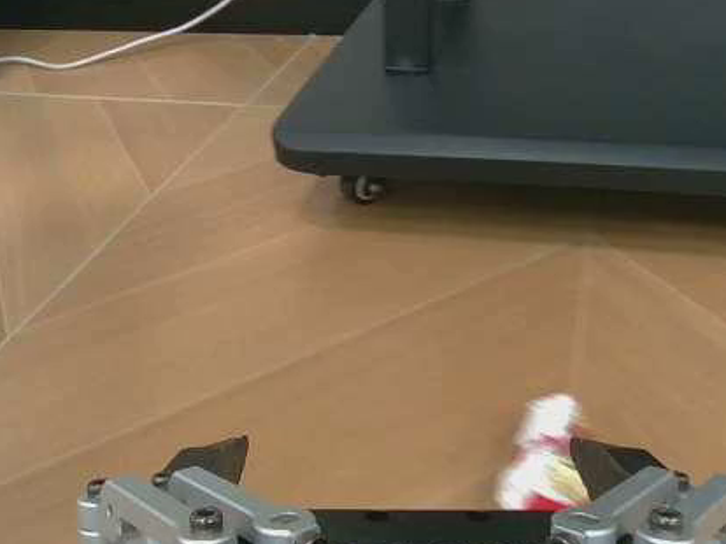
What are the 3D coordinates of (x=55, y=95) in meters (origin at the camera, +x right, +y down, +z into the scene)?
(-0.395, -0.226, 0.892)

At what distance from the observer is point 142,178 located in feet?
2.263

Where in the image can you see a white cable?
[202, 18]

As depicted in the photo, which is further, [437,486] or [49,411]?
[49,411]

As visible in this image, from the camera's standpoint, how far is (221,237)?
58.9 centimetres

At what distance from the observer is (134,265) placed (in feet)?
1.865

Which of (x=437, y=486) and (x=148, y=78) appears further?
(x=148, y=78)

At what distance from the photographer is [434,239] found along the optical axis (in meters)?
0.555

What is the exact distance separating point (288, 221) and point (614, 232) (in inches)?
10.61

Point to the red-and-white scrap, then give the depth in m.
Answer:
(540, 455), 0.323 m

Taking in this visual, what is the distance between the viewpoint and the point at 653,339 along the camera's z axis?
44.1 cm

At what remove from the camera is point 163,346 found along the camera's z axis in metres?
0.485

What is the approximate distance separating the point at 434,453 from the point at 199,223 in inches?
12.75

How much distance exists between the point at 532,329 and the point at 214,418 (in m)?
0.215

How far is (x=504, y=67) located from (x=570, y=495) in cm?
40.7

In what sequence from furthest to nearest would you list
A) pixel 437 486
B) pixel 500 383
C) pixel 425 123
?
pixel 425 123, pixel 500 383, pixel 437 486

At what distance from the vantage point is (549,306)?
476mm

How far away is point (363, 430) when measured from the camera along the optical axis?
40.6 centimetres

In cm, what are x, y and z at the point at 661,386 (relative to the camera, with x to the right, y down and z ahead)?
(18.1, 7.0, 40.9)
